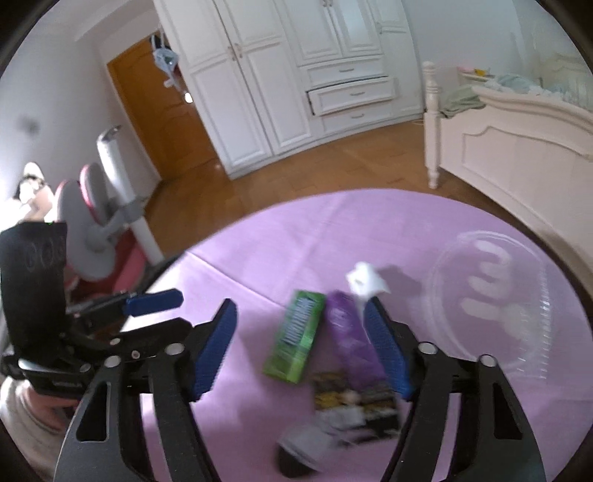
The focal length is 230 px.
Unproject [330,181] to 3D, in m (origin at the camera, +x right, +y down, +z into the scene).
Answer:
(0.206, -0.427, 1.431)

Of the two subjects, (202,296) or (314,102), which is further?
(314,102)

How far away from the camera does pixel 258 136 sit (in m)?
1.760

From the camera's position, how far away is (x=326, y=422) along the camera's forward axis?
0.435 feet

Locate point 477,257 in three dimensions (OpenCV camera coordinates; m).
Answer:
(0.181, 0.010, 0.181)

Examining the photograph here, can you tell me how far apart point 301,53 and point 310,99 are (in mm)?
438

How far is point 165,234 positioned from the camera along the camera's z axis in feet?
5.322

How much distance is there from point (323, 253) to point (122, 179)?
2.446ft

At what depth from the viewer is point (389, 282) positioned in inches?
7.96

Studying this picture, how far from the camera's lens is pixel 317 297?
0.191 metres

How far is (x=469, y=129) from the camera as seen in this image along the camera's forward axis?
678 millimetres

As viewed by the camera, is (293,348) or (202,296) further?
(202,296)

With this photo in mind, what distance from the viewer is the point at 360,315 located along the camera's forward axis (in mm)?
179

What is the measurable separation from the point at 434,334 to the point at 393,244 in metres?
0.105

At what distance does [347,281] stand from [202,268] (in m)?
0.185

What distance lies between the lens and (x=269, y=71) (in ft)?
4.628

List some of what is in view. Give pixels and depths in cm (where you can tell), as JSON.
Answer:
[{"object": "dark printed wrapper", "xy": [356, 400], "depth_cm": 13.8}, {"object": "clear plastic lid", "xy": [497, 297]}]

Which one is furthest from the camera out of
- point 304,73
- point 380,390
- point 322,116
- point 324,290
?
point 322,116
